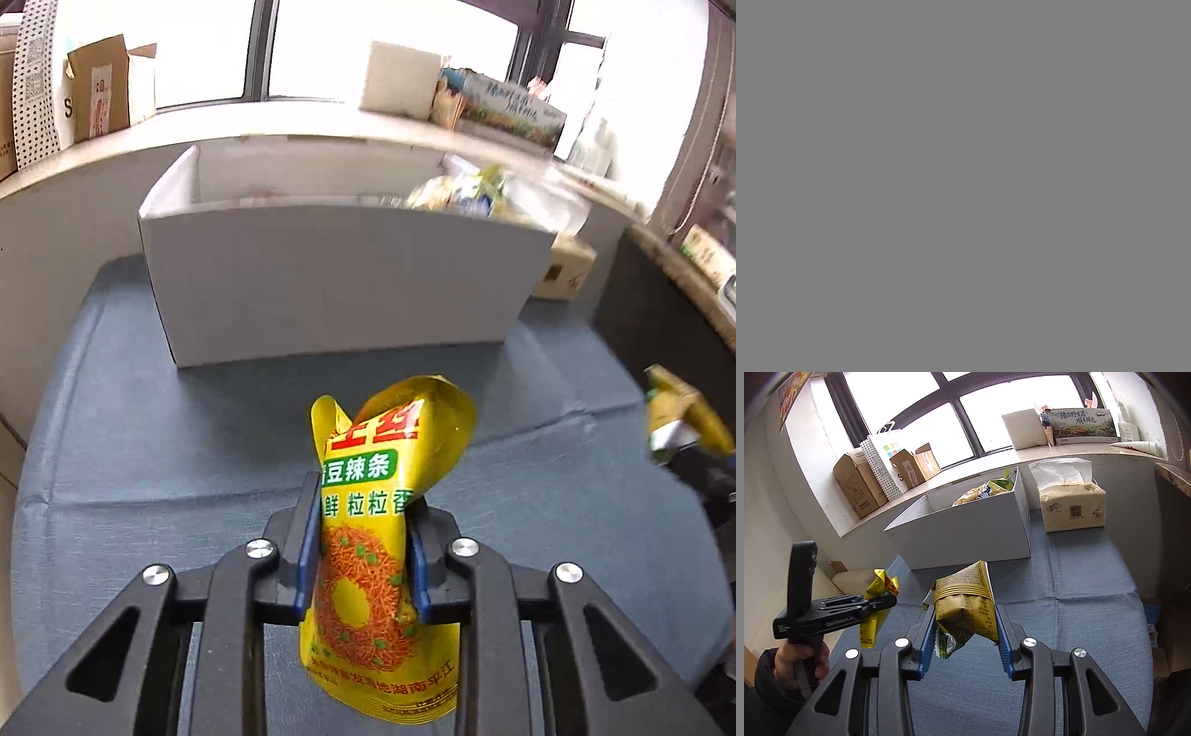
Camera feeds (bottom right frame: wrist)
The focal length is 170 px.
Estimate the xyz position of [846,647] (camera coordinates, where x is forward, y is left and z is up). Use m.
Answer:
(0.284, 0.261, -0.182)

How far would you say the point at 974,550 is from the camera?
0.31m

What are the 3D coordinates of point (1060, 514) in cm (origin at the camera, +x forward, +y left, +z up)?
(27.3, -18.0, 9.5)

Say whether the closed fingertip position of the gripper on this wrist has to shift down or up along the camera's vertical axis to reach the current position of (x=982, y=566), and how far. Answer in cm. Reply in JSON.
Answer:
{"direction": "up", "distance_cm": 3.6}

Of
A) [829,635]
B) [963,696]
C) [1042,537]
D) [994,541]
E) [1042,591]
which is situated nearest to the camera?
[963,696]

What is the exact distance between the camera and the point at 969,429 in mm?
731

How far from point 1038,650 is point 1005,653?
0.02 m

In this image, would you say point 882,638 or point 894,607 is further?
point 894,607

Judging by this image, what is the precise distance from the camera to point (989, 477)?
1.290 feet

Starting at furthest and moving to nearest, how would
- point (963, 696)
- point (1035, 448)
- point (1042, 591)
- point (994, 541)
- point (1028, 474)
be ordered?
point (1035, 448)
point (1028, 474)
point (994, 541)
point (1042, 591)
point (963, 696)

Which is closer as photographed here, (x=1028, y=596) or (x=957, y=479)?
(x=1028, y=596)

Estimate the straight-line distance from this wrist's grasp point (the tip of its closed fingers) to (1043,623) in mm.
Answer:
118

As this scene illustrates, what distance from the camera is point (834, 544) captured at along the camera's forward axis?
88.1cm

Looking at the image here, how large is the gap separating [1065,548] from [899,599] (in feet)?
1.11

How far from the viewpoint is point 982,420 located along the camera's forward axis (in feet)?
2.27

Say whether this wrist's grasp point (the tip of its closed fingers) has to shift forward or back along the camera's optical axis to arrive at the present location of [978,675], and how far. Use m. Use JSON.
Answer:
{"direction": "forward", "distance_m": 0.041}

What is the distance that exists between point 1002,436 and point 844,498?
1.00 metres

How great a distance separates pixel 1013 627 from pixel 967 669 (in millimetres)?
129

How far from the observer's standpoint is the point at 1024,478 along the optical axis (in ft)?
1.21

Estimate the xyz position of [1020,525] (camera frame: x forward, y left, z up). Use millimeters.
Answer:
(249, -87, 62)

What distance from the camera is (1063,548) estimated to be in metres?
0.26

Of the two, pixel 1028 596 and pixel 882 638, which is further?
pixel 882 638

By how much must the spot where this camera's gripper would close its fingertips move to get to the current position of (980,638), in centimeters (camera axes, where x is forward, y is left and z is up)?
(8.0, -2.0, -5.7)

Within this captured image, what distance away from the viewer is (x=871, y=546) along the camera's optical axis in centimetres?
75.3

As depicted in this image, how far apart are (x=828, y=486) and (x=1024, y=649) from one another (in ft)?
3.81

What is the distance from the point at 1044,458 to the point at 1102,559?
0.897ft

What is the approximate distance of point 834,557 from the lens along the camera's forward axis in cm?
100.9
